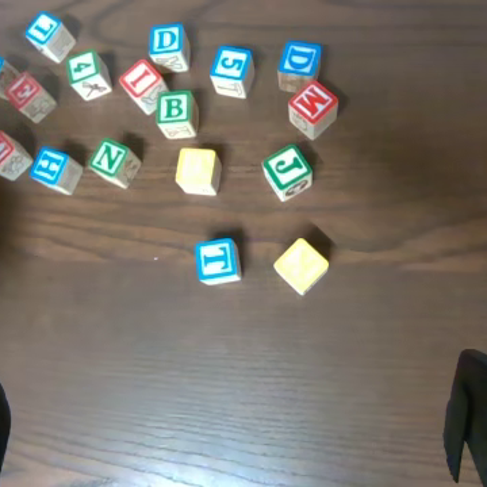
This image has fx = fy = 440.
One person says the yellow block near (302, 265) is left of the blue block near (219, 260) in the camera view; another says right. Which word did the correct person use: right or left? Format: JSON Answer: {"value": "right"}
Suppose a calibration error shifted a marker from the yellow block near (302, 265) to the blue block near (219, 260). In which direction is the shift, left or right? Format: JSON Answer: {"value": "left"}
